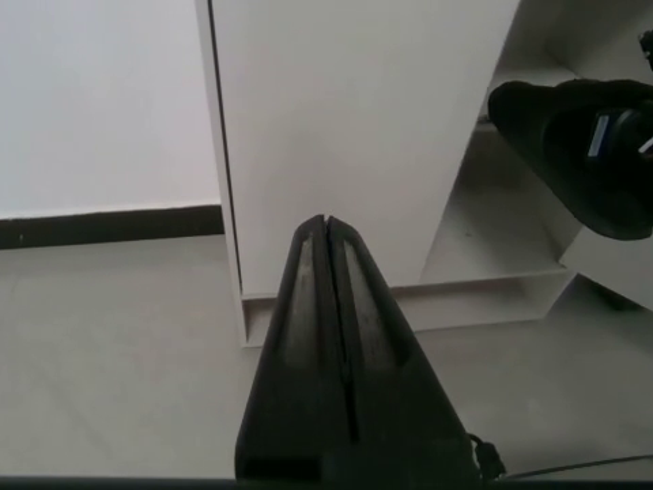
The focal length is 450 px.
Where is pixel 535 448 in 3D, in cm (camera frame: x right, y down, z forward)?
(26.2, 25.7, 57.4)

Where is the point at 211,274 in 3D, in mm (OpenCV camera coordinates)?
(-182, 45, 683)

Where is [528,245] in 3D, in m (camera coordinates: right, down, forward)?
(0.274, 0.001, 0.626)

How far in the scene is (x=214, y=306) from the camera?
2.138 feet

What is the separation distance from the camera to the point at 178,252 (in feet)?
2.297

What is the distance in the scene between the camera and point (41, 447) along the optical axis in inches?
20.14

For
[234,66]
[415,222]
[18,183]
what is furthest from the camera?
[18,183]

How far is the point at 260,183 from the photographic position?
1.323ft

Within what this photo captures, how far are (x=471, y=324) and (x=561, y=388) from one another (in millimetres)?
142

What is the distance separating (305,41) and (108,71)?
338 millimetres

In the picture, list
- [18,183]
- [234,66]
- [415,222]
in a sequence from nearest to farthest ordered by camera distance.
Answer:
1. [234,66]
2. [415,222]
3. [18,183]

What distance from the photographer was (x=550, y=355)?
66.9 centimetres

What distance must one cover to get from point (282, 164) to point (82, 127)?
1.149 ft

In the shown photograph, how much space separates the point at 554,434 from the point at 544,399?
4.8 cm

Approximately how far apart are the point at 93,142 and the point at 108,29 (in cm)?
15.7

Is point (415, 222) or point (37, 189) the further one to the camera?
point (37, 189)

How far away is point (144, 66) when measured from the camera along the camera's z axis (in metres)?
0.535

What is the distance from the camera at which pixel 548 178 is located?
361 millimetres

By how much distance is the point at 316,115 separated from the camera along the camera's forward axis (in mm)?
366

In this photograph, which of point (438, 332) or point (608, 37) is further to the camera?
point (438, 332)

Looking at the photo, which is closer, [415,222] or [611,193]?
[611,193]

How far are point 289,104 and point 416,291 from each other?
0.421 meters

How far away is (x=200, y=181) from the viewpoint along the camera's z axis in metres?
0.662
